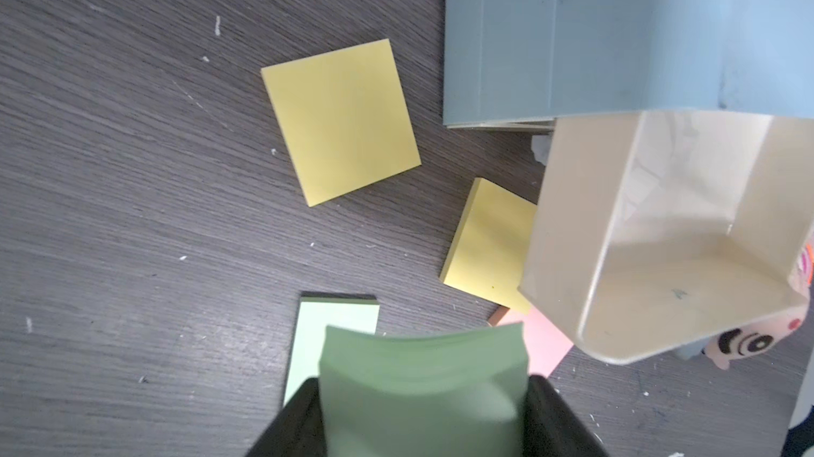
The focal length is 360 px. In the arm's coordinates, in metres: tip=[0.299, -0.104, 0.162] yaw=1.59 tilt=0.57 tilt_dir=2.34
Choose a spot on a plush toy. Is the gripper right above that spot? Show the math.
Plush toy: at (746, 341)
Spot straight below the gripper: (416, 397)
Error right in the image: about 0.346 m
Error up in the image: about -0.091 m (measured in the arm's xy plane; from this camera angle, the point appears above the landing spot)
Image right, in the arm's axes = (cos(yaw), sin(yaw)) = (cos(1.59), sin(1.59)) = (-0.019, 1.000)
Image up, in the arm's axes = (-sin(yaw), cos(yaw)) = (-1.000, -0.019)
Move = error right * image right + error up * image up = 0.346 * (-0.019, 1.000) + (-0.091) * (-1.000, -0.019) = (0.084, 0.348) m
Target = tip + move = (0.299, -0.104) + (0.084, 0.348) = (0.383, 0.244) m
Distance to move = sqrt(0.084^2 + 0.348^2) = 0.358 m
Lined up (within 0.02 m)? 0.358 >= 0.02, so no
